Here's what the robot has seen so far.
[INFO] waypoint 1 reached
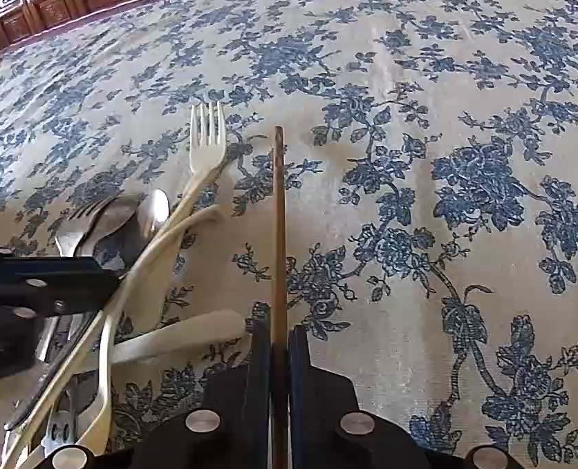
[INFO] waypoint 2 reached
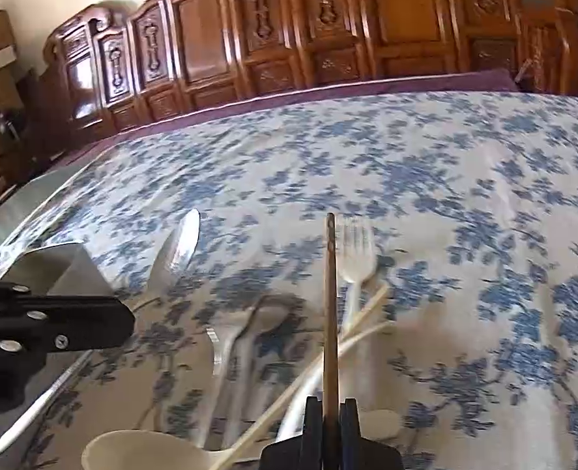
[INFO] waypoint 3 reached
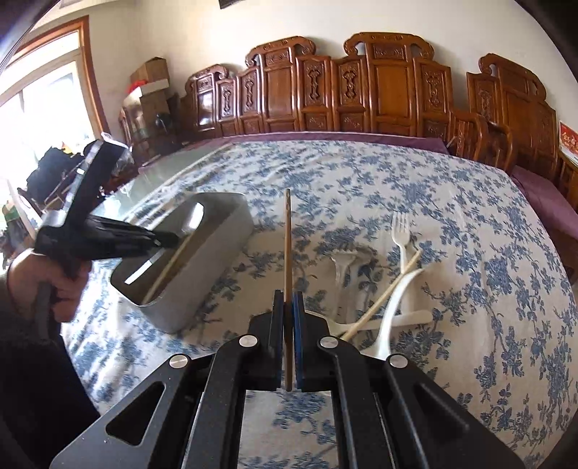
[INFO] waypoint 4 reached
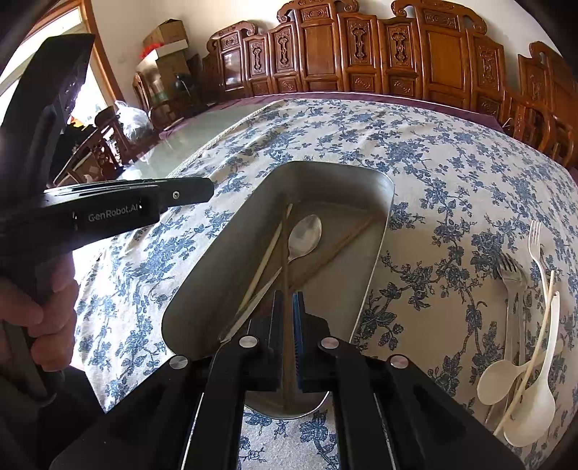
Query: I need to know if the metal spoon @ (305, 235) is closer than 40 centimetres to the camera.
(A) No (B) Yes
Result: (B)
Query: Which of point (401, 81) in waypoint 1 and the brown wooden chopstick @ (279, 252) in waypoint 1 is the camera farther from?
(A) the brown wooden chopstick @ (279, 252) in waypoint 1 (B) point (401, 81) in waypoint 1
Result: (B)
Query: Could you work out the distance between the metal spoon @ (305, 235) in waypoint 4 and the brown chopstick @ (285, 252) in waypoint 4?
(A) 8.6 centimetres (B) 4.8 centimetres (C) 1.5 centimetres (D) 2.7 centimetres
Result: (D)
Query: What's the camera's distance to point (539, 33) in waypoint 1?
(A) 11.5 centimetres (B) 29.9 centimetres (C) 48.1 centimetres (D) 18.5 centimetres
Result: (B)
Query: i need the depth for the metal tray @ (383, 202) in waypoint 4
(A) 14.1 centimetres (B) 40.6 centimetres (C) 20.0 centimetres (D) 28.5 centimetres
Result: (C)
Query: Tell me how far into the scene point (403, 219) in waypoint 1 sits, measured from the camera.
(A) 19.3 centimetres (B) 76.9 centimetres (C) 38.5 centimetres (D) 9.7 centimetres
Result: (A)
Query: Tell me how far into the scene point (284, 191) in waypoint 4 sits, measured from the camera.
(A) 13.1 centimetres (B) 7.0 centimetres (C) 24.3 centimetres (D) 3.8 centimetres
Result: (C)
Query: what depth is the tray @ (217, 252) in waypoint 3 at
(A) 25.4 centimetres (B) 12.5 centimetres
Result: (A)
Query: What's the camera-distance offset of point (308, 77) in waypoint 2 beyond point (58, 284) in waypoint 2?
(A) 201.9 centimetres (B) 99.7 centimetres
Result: (B)
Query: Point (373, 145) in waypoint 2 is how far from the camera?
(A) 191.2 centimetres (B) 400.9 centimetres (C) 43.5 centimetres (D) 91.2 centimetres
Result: (C)
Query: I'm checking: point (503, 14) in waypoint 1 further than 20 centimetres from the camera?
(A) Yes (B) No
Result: (A)
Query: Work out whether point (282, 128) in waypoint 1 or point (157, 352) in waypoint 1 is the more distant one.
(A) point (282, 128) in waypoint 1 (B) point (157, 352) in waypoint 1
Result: (A)
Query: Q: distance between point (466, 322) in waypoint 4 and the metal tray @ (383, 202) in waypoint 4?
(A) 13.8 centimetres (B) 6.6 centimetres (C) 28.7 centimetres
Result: (A)
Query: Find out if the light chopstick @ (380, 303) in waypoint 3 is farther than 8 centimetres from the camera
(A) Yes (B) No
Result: (A)
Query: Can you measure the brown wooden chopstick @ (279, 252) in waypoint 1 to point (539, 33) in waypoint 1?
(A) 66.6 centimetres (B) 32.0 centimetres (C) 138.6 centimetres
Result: (B)
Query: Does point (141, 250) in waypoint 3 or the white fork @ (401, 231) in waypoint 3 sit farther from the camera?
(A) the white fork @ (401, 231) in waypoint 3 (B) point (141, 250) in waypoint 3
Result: (A)
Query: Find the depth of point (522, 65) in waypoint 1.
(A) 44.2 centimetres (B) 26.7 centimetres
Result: (B)
